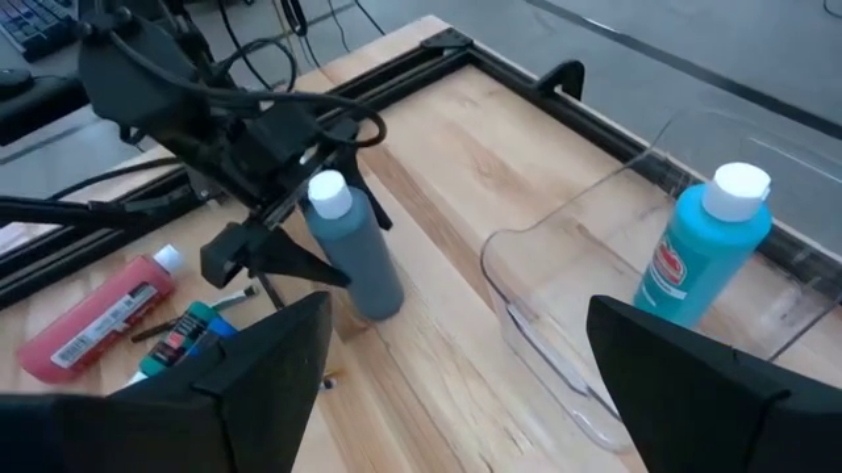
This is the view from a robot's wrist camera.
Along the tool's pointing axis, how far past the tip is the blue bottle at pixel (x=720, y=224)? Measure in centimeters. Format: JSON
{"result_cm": 14.0}
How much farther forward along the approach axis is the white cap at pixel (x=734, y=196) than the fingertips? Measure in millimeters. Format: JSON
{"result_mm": 131}
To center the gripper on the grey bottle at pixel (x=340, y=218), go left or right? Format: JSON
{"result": "left"}
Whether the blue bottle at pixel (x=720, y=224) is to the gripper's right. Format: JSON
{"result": true}
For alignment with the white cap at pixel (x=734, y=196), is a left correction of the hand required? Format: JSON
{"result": false}
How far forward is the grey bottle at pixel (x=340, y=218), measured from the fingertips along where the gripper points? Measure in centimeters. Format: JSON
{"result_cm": 19.5}
